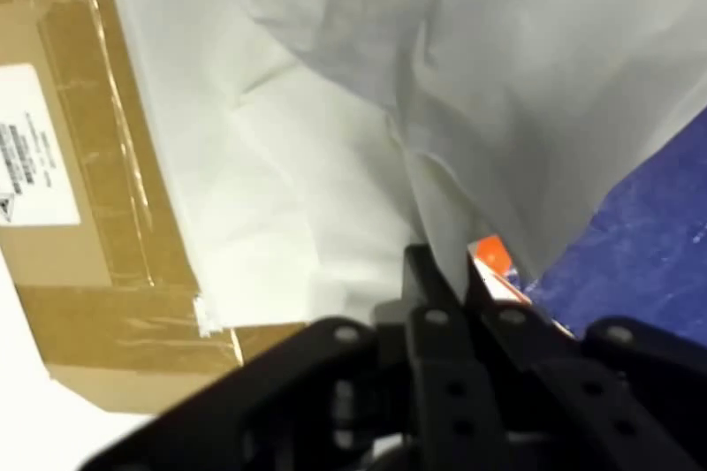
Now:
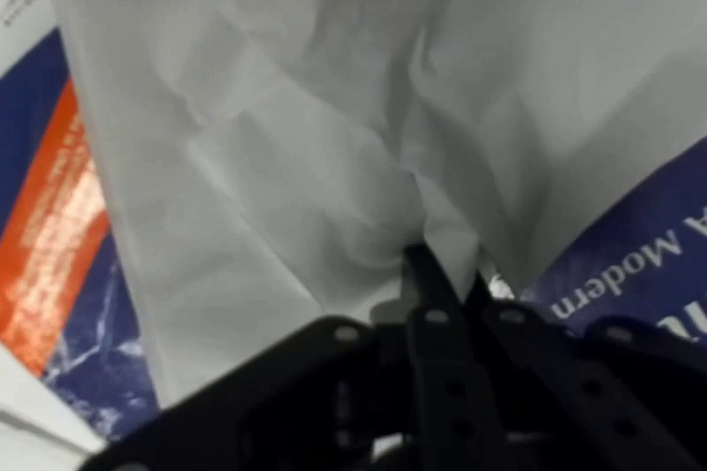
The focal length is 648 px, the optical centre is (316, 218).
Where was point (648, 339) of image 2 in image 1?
on the gripper
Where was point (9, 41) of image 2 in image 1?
hidden
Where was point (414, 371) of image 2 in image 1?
on the gripper
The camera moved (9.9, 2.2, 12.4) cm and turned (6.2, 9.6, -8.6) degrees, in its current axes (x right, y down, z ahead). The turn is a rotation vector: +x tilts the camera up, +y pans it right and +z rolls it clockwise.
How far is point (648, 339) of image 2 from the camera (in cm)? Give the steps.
Same point in image 1: it moves with the camera, so can't triangulate
Estimated depth ≈ 11.7 cm
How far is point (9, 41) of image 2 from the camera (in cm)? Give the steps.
Same point in image 1: hidden, so can't triangulate
Estimated depth ≈ 19.0 cm
